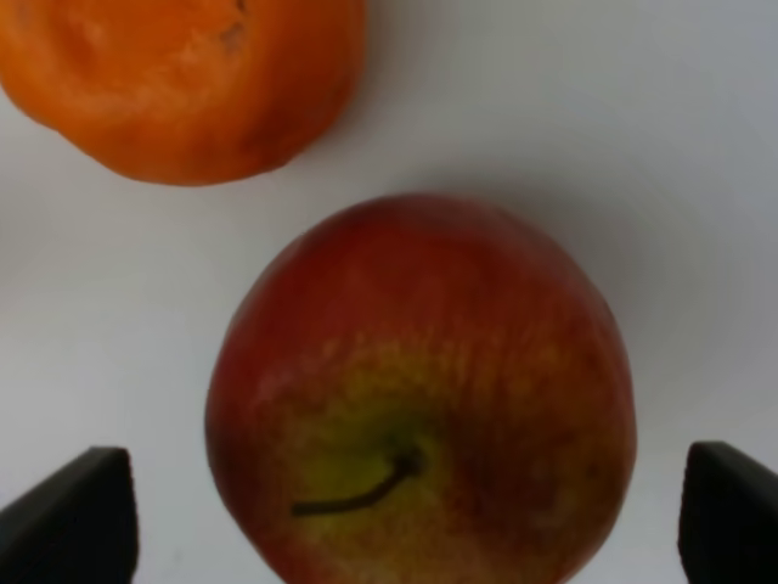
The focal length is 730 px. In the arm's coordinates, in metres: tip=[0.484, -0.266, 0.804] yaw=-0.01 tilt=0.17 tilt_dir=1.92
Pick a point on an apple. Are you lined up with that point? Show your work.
Apple: at (419, 410)
Where the gripper would land: (418, 484)
Error right in the picture ≈ 0.001 m
Error up in the picture ≈ 0.013 m
Picture right, in the arm's axes = (cos(yaw), sin(yaw)) = (cos(-0.01), sin(-0.01)) = (1.000, -0.010)
Picture up, in the arm's axes = (-sin(yaw), cos(yaw)) = (0.010, 1.000)
Move = error right * picture right + error up * picture up = 0.001 * (1.000, -0.010) + 0.013 * (0.010, 1.000) = (0.001, 0.013) m
New position = tip + move = (0.484, -0.266) + (0.001, 0.013) = (0.485, -0.253) m
Distance to move = sqrt(0.001^2 + 0.013^2) = 0.013 m
Lined up (within 0.02 m)? 0.013 < 0.02, so yes
